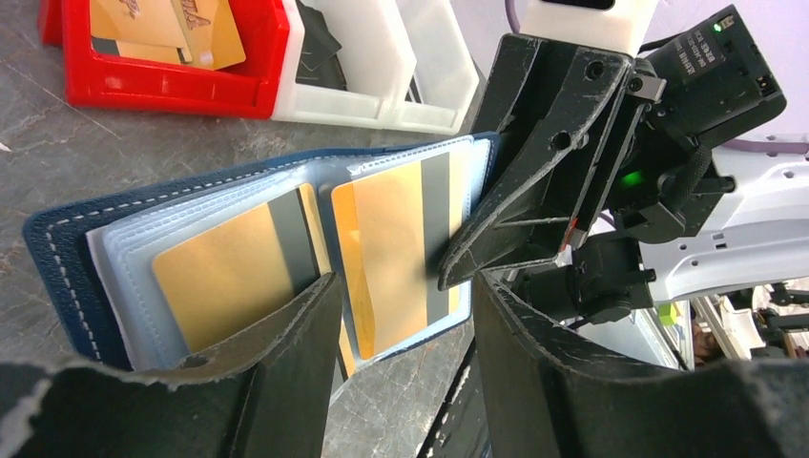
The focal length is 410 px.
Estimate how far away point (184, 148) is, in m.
0.280
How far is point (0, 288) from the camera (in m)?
0.196
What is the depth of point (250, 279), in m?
0.121
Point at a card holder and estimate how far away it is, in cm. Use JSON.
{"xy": [57, 228], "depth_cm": 9.2}
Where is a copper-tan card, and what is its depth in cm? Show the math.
Position in the image: (237, 271)
Endpoints: (170, 307), (322, 233)
Size in the image = √((322 - 170)² + (307 - 233)²) = 169 px
Actual size ≈ 4.7 cm
Depth = focal length × actual size / size in the image = 410 × 4.7 / 169 = 11.4 cm
